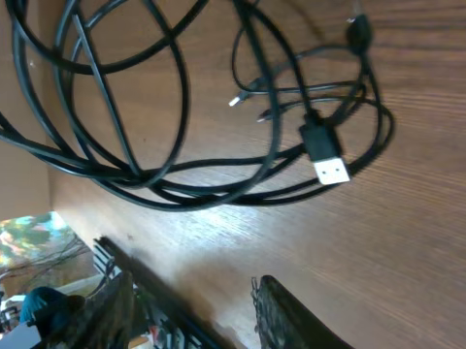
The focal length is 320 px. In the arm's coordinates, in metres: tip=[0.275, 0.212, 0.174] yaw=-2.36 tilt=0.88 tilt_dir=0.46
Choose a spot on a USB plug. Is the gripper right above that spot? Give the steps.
USB plug: pixel (322, 145)
Going straight down, the gripper lands at: (403, 193)
Error right in the picture ≈ -0.007 m
Error up in the picture ≈ 0.038 m
Picture right, in the arm's axes = (cos(yaw), sin(yaw)) = (cos(-2.36), sin(-2.36)) = (-0.710, -0.704)
Picture up, in the arm's axes = (-sin(yaw), cos(yaw)) = (0.704, -0.710)
Move = error right · picture right + error up · picture up = -0.007 · (-0.710, -0.704) + 0.038 · (0.704, -0.710) = (0.032, -0.022) m
New position = tip + move = (0.275, 0.212) + (0.032, -0.022) = (0.307, 0.190) m
Length of the move = √(0.032² + (-0.022)²) = 0.039 m
Lined up (within 0.02 m)? 0.039 ≥ 0.02, so no
